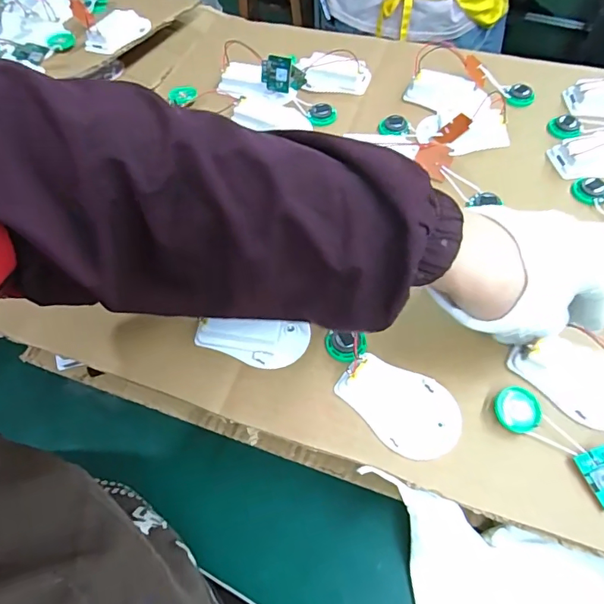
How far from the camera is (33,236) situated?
18.1 centimetres

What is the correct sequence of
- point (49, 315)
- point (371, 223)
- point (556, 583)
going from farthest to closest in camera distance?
point (49, 315)
point (556, 583)
point (371, 223)

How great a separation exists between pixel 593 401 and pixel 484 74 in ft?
1.06

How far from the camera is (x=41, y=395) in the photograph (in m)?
0.40

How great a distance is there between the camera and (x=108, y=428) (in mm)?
385

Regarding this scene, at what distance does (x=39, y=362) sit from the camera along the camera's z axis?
413 millimetres

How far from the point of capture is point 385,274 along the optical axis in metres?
0.21

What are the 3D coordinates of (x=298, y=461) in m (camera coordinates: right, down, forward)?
(-0.003, 0.123, 0.361)

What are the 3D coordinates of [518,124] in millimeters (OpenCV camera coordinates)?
(200, -164, 433)

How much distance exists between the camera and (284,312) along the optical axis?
10.86 inches

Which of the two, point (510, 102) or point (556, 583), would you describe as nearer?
point (556, 583)

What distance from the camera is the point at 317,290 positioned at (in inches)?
9.47

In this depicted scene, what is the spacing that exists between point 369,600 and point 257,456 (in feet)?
0.41

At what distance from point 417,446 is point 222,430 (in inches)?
6.37

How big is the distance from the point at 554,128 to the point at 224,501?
1.407 feet

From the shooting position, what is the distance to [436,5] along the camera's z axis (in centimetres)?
90.0

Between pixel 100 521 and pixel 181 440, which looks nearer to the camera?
pixel 100 521

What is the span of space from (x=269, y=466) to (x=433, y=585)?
137 mm

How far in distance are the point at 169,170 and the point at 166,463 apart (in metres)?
0.26

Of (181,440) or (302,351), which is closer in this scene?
(302,351)

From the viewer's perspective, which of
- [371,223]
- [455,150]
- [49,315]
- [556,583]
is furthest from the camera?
[455,150]

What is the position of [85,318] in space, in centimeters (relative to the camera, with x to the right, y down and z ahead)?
(-16.1, 1.3, 35.0)

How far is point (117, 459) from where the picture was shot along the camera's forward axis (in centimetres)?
37.0
